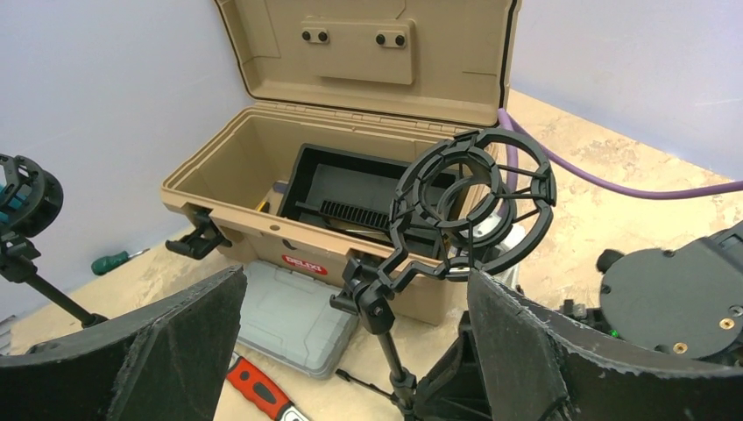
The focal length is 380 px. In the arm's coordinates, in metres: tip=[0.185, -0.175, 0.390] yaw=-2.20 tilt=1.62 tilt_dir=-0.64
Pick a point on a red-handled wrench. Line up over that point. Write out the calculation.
Red-handled wrench: pixel (251, 381)
Spot straight below the gripper: below the picture
Offset right in the picture ≈ -0.212 m
Offset up in the picture ≈ 0.103 m
Picture right, in the arm's axes = (cos(yaw), sin(yaw)) = (cos(-2.20), sin(-2.20)) = (-0.589, -0.808)
Picture up, in the arm's axes = (-sin(yaw), cos(yaw)) = (0.808, -0.589)
Move = offset right · picture right + offset up · picture up = -0.212 · (-0.589, -0.808) + 0.103 · (0.808, -0.589) = (0.208, 0.111) m
Goal = tip + move = (0.185, -0.175) + (0.208, 0.111) = (0.393, -0.064) m
Length of the move = √(0.208² + 0.111²) = 0.236 m
Lined up before the move (within 0.02 m)? 0.236 ≥ 0.02, so no
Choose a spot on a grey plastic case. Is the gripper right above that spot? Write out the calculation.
Grey plastic case: pixel (298, 331)
Spot straight below the gripper: below the picture
Offset right in the picture ≈ -0.145 m
Offset up in the picture ≈ 0.154 m
Picture right, in the arm's axes = (cos(yaw), sin(yaw)) = (cos(-2.20), sin(-2.20)) = (-0.589, -0.808)
Picture up, in the arm's axes = (-sin(yaw), cos(yaw)) = (0.808, -0.589)
Move = offset right · picture right + offset up · picture up = -0.145 · (-0.589, -0.808) + 0.154 · (0.808, -0.589) = (0.210, 0.026) m
Goal = tip + move = (0.185, -0.175) + (0.210, 0.026) = (0.395, -0.149) m
Length of the move = √(0.210² + 0.026²) = 0.212 m
Lined up (within 0.02 m)? 0.212 ≥ 0.02, so no
